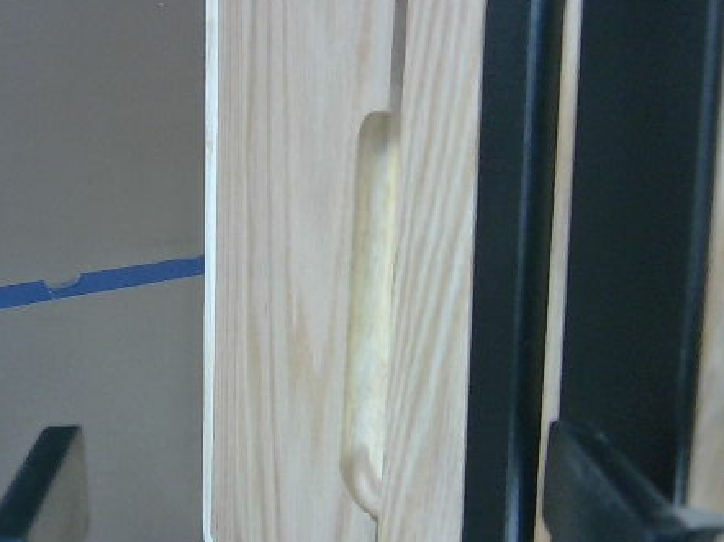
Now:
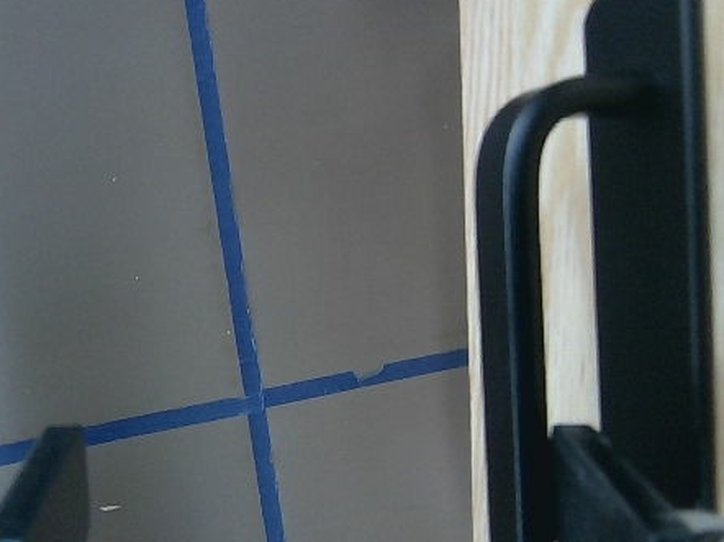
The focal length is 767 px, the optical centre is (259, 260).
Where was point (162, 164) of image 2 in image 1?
out of view
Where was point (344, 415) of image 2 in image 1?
[31, 330]
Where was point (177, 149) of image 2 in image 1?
out of view
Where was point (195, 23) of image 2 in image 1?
out of view
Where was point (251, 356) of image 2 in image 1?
out of view
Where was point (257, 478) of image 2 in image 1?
out of view
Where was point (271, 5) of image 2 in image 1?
out of view
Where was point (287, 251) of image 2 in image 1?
out of view
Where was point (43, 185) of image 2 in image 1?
out of view
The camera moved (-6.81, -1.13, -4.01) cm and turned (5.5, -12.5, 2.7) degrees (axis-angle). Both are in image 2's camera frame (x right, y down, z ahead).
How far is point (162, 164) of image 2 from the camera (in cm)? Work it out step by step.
In image 1: out of view, so can't triangulate
Depth ≈ 37.1 cm
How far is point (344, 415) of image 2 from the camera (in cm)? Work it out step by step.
In image 1: (31, 330)
Lens distortion: small
With the camera's turn undone = (31, 330) rotated by (-5.5, 12.5, -2.7) degrees = (208, 408)
Shift in x = 208 - 344 = -136 px
Pixels from centre = 208 - 259 = -51 px
Depth = (focal length × move right - pixels from centre × move ahead) / shift = (767 × (-6.81) - (-51) × (-4.01)) / (-136) = (-5223.27 - 204.51) / (-136) = -5427.78 / (-136) = 39.9 cm
